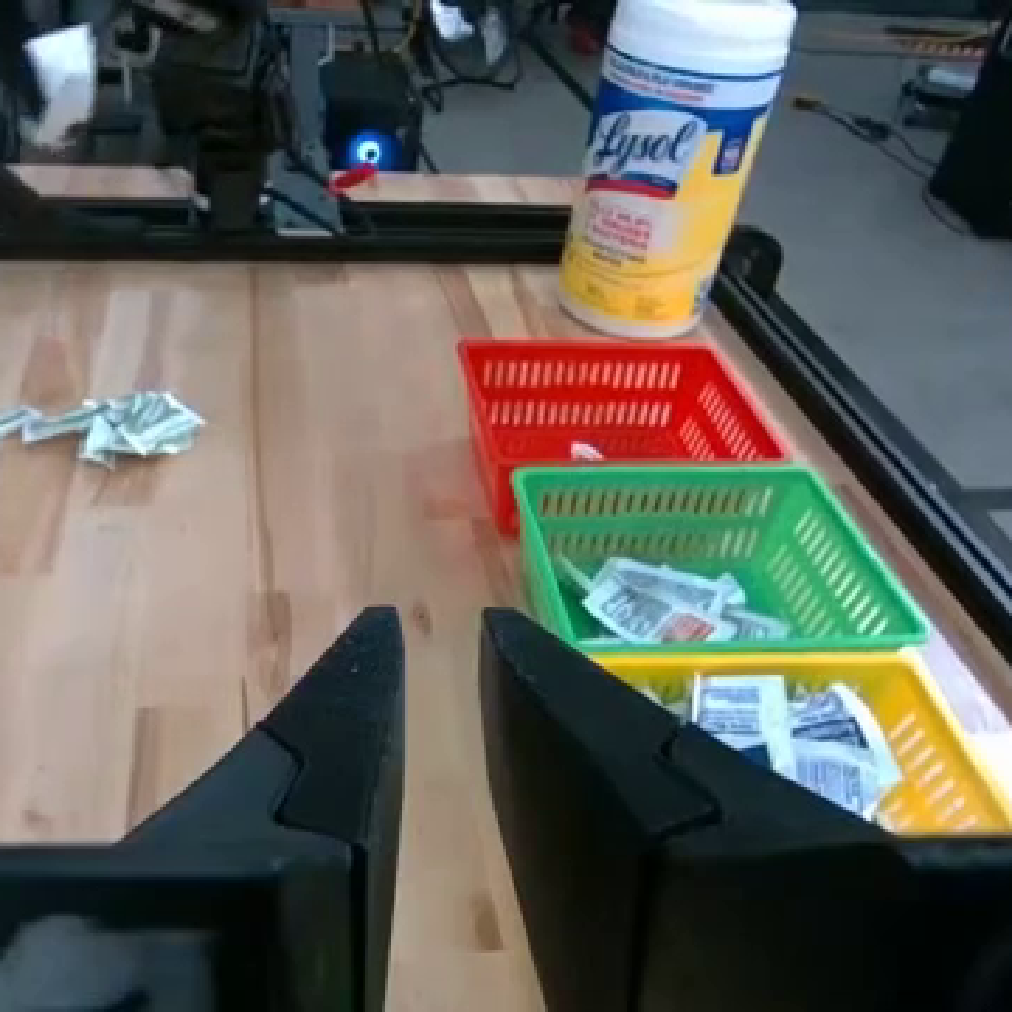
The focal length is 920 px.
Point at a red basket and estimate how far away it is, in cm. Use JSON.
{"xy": [645, 403], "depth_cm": 54.4}
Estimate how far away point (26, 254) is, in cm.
66.8
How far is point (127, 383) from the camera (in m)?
0.560
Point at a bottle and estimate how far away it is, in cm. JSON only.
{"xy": [695, 52], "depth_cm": 52.7}
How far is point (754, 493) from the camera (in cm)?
44.8
